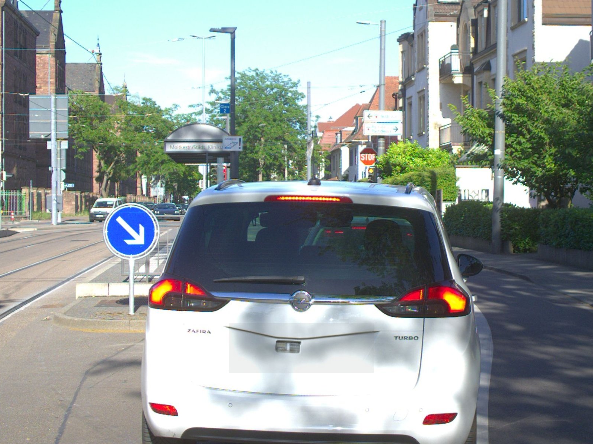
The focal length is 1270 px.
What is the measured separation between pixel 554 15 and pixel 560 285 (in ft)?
91.9

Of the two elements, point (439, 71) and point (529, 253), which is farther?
point (439, 71)

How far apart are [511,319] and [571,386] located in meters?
5.87

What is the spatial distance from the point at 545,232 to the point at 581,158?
3922 millimetres

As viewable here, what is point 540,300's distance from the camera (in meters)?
20.1

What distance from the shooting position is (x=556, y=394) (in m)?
10.5

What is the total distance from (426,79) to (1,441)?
212 feet

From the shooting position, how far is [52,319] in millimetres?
15552

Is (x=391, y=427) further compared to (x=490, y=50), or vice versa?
(x=490, y=50)

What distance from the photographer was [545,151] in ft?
113

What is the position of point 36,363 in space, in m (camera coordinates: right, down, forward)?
(-2.42, 1.31, 11.84)

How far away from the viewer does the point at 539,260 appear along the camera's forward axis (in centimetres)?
3031

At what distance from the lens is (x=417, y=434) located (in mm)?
6182

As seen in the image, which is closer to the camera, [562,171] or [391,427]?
[391,427]

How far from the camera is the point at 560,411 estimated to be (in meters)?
9.65

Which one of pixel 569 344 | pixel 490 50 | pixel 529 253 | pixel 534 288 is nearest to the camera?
pixel 569 344

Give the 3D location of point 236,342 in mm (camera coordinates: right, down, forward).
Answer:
(-299, 592, 6289)

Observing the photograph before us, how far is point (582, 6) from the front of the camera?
4969 cm

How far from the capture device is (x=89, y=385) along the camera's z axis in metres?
10.4

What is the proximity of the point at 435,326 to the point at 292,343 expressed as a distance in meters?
0.72

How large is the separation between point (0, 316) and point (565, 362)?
7.51m

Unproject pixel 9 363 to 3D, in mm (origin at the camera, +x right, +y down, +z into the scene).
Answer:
(-2643, 1300, 11693)

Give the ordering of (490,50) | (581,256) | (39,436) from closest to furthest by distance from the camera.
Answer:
(39,436), (581,256), (490,50)
